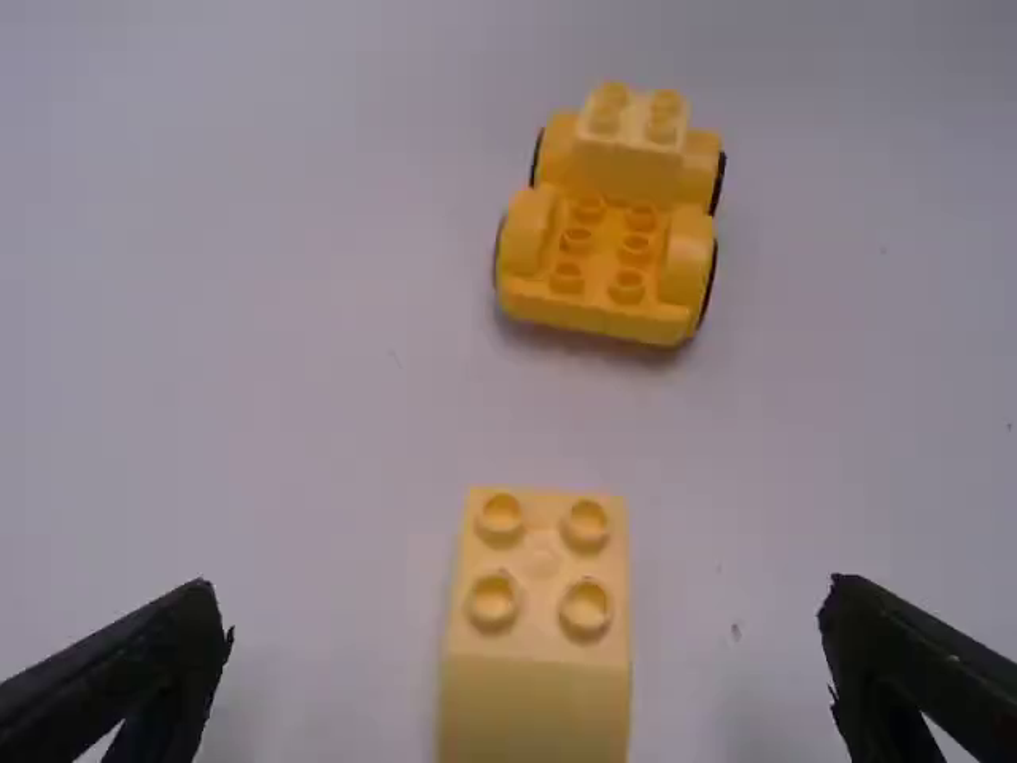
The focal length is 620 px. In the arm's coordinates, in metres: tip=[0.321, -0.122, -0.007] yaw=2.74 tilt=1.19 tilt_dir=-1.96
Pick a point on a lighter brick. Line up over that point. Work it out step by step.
Lighter brick: at (631, 137)
Going straight down, the gripper lands at: (528, 640)
Error right in the picture ≈ 0.032 m
Error up in the picture ≈ 0.134 m
Picture right, in the arm's axes = (cos(yaw), sin(yaw)) = (cos(2.74), sin(2.74)) = (-0.920, 0.391)
Picture up, in the arm's axes = (-sin(yaw), cos(yaw)) = (-0.391, -0.920)
Move = error right × picture right + error up × picture up = 0.032 × (-0.920, 0.391) + 0.134 × (-0.391, -0.920) = (-0.082, -0.111) m
Target = tip + move = (0.321, -0.122) + (-0.082, -0.111) = (0.239, -0.233) m
Distance to move = √((-0.082)² + (-0.111)²) = 0.138 m
Lined up before moving (within 0.02 m)? 0.138 ≥ 0.02, so no
